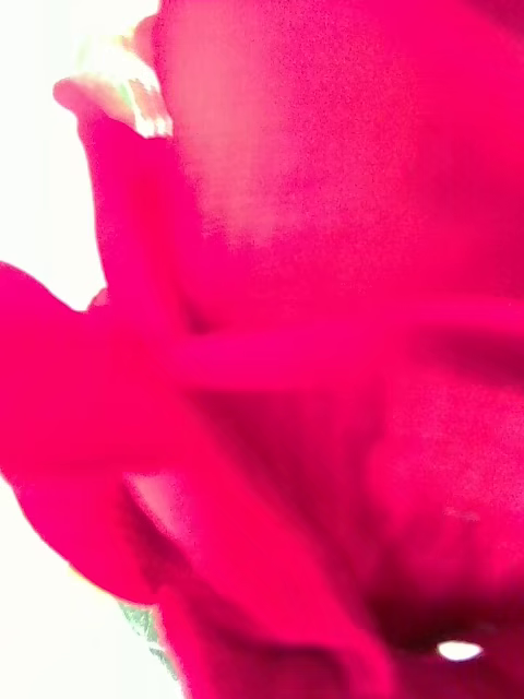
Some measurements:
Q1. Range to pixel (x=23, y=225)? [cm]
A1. 31.0 cm

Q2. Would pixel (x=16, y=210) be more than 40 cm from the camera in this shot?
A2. no

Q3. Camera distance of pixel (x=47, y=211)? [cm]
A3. 31.0 cm

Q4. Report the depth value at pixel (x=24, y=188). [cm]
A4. 30.2 cm

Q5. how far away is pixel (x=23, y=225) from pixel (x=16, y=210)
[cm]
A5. 1.1 cm

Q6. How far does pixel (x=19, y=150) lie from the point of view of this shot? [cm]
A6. 29.5 cm

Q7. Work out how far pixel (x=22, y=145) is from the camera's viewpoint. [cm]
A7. 29.5 cm

